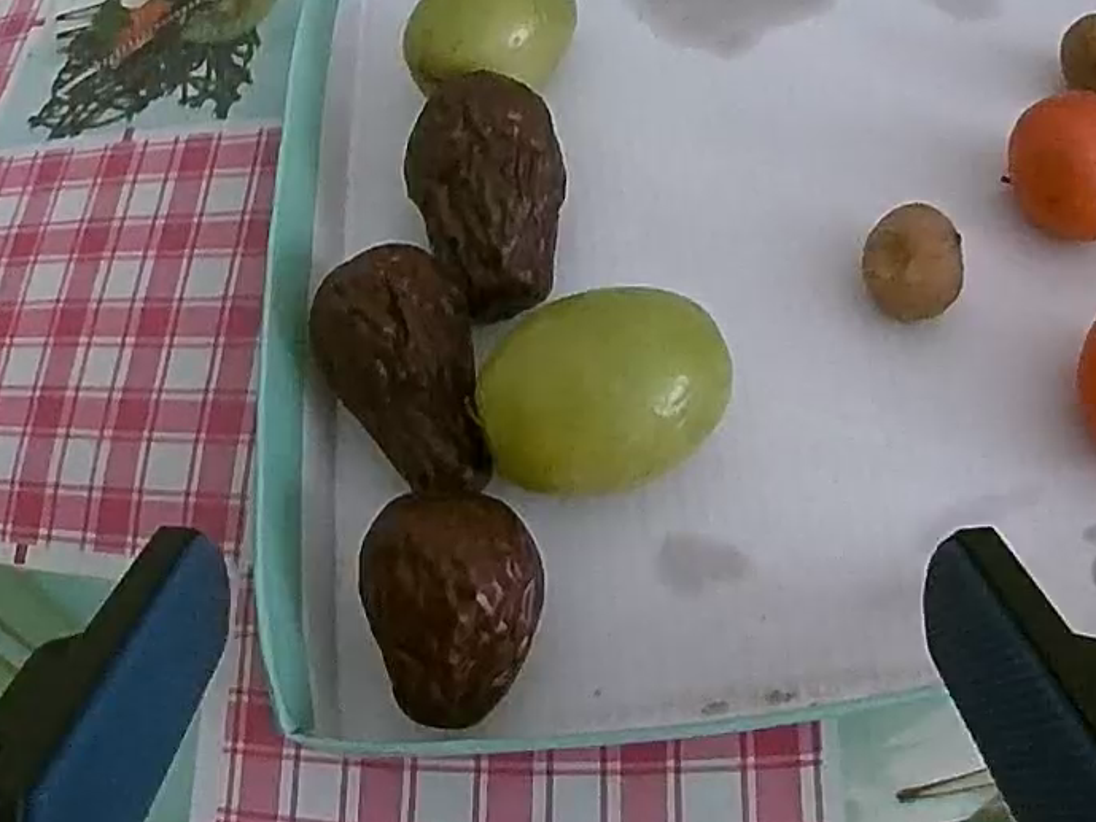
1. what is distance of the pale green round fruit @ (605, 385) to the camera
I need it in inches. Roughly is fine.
7 inches
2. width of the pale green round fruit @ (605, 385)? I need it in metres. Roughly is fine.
0.05 metres
